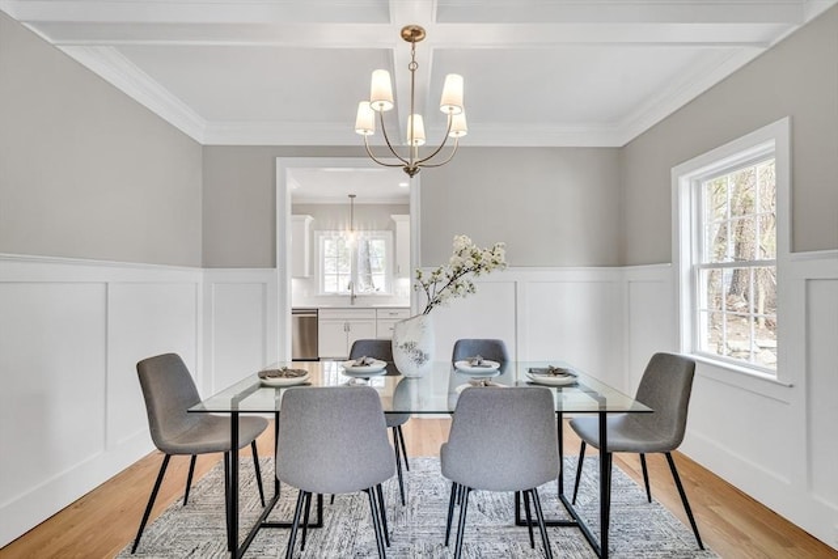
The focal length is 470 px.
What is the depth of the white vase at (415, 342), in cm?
245.3
